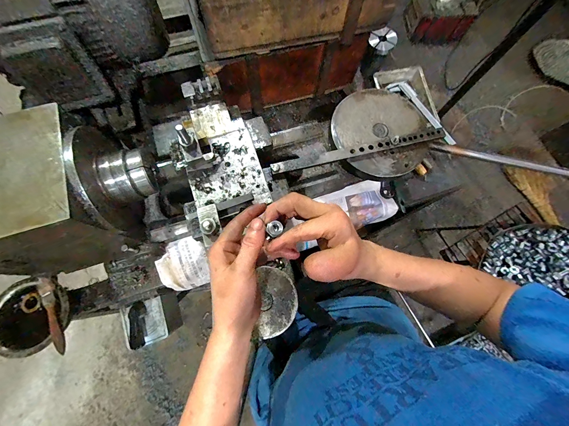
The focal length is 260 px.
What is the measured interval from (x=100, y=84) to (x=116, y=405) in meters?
1.300

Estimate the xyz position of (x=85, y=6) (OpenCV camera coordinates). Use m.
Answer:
(-0.326, -0.340, 0.420)

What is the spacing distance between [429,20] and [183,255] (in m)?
2.053

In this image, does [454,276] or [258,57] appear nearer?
[454,276]

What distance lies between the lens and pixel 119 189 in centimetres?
34.1

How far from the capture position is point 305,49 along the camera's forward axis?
529mm

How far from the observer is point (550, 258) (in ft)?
1.919

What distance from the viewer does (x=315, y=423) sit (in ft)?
0.811

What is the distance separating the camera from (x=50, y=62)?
1.349ft

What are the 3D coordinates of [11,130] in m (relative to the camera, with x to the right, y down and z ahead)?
(-0.312, -0.094, 0.291)

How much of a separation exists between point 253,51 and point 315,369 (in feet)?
1.771

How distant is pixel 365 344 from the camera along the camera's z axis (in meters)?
0.333

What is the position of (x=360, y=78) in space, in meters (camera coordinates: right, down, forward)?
(0.205, -0.365, 0.690)

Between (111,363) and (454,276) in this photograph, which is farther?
(111,363)

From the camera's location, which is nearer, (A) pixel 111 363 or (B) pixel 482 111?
(A) pixel 111 363

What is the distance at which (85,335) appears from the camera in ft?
3.788

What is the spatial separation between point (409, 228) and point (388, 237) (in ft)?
0.373

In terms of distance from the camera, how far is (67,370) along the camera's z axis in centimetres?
113.1

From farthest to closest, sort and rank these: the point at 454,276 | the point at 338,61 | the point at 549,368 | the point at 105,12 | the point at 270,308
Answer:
the point at 338,61, the point at 105,12, the point at 270,308, the point at 454,276, the point at 549,368

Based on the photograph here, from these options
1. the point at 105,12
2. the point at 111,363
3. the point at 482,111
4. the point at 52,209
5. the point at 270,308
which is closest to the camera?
the point at 52,209

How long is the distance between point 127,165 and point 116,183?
0.094 ft

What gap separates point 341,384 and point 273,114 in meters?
0.583

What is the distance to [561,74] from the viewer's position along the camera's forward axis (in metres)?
1.628
